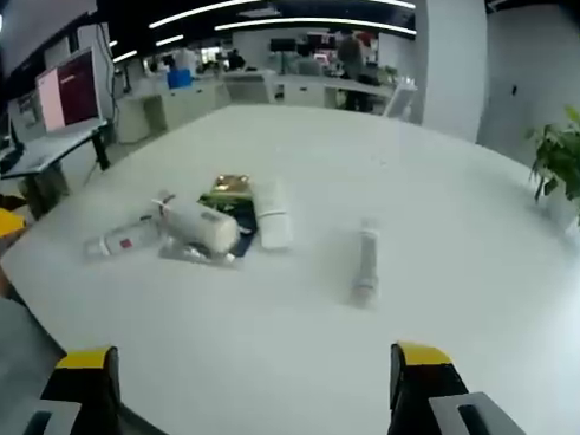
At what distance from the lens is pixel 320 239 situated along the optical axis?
0.332 metres

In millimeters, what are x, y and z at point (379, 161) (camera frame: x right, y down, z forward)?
(219, -137, 569)

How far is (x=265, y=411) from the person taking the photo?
15.5 cm

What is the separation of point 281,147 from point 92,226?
47.0 centimetres

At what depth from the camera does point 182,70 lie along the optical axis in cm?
256.3

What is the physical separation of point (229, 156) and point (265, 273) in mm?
379

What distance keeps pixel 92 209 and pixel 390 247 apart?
548 mm

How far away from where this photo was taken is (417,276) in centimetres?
28.0

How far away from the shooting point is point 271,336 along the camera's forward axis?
0.707ft

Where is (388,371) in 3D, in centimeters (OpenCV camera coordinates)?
(9.5, 13.5, 18.4)

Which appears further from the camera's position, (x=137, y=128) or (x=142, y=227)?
(x=137, y=128)

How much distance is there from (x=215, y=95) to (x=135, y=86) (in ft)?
5.255

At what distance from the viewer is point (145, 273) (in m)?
0.270

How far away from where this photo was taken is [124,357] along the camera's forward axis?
177mm

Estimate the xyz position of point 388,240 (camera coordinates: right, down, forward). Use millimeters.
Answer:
(139, 30, 333)

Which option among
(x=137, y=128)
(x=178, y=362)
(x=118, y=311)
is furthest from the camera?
(x=137, y=128)

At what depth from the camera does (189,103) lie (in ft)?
8.319

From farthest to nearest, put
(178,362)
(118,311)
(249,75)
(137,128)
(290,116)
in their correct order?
(137,128) → (249,75) → (290,116) → (118,311) → (178,362)

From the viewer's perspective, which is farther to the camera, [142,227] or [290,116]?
[290,116]

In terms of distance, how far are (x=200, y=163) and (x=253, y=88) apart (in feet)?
5.348

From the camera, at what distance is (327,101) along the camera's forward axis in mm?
2405

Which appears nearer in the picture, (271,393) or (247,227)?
(271,393)

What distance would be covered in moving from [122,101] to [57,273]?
3694 millimetres
